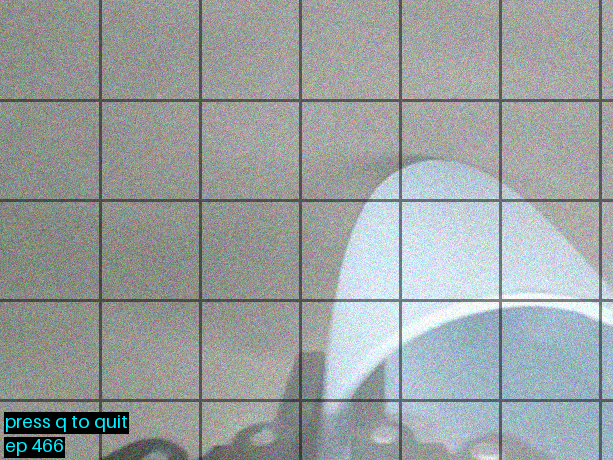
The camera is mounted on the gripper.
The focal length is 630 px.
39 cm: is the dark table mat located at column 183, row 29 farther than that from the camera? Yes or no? no
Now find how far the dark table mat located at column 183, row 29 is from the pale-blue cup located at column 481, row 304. 14.5 cm
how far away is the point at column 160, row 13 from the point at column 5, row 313 14.7 cm
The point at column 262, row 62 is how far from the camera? 21.4 cm
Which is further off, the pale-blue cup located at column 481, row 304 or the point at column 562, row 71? the point at column 562, row 71
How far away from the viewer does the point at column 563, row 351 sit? 17.8 cm
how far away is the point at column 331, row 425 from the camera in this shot 13.2 cm
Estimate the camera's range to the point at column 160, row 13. 21.2 cm
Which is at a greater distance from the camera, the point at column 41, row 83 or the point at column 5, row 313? the point at column 5, row 313
